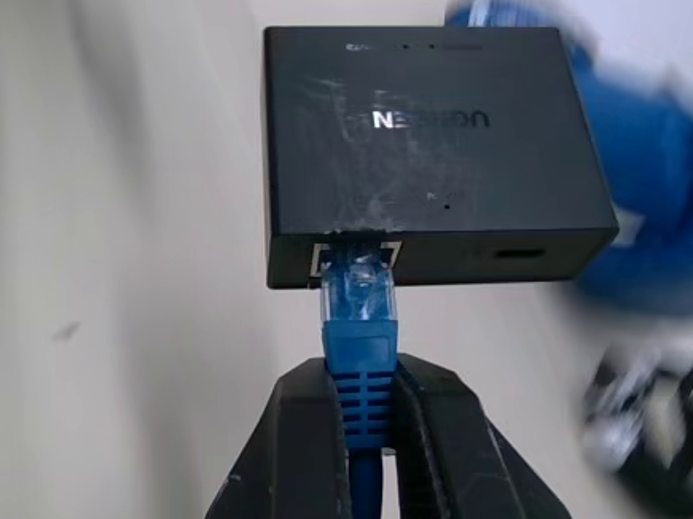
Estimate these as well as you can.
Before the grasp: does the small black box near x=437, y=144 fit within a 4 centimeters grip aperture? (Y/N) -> N
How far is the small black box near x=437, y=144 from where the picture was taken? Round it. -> 10 centimeters
